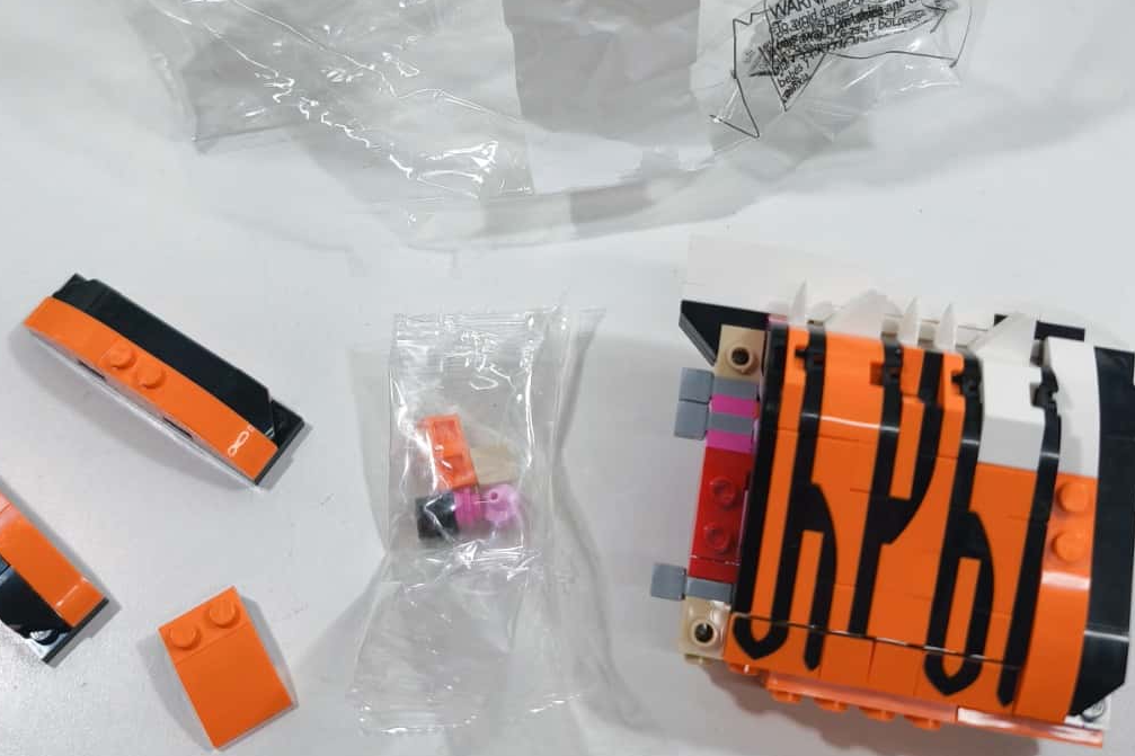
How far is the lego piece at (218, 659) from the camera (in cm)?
25.0
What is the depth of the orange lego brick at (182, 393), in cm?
27.8
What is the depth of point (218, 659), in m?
0.244
